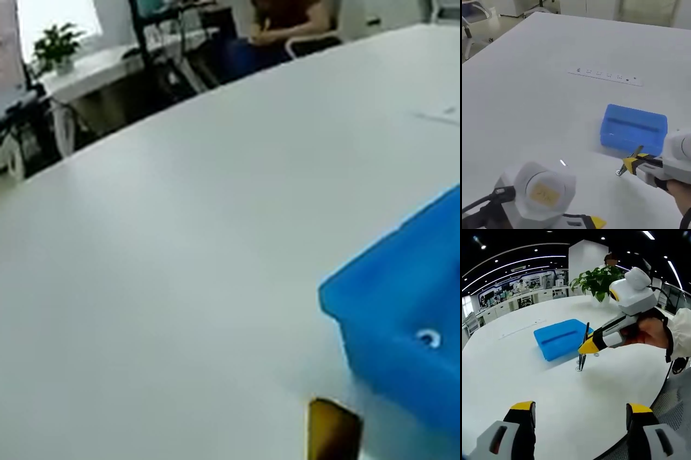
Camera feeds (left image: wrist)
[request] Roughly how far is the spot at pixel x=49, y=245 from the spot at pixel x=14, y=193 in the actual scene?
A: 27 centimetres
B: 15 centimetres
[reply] A
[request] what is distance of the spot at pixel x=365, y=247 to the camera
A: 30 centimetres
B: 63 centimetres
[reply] A
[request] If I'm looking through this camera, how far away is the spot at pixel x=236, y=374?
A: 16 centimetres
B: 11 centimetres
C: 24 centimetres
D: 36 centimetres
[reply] C
